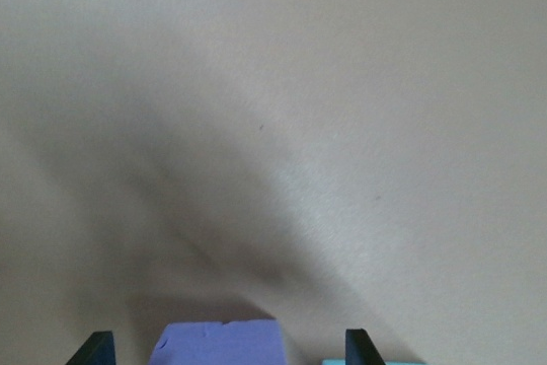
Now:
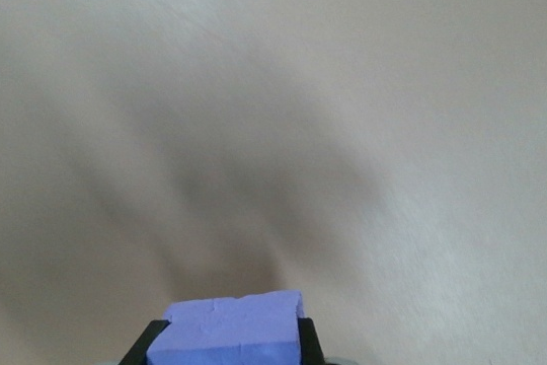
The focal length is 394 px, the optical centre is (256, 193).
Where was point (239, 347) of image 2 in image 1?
moved
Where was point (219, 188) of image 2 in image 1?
out of view
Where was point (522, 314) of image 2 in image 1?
[289, 70]
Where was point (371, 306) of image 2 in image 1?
[129, 73]
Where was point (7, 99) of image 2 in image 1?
out of view
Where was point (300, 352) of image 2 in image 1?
on the gripper
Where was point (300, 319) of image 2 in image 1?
on the gripper
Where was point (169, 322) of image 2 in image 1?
on the gripper
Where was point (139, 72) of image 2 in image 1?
out of view
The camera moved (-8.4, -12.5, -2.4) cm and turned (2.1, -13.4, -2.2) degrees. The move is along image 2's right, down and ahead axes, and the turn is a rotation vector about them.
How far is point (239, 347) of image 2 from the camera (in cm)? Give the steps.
Same point in image 1: it moved, so can't triangulate
Depth ≈ 12.3 cm
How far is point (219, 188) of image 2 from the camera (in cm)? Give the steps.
Same point in image 1: out of view, so can't triangulate
Depth ≈ 25.6 cm
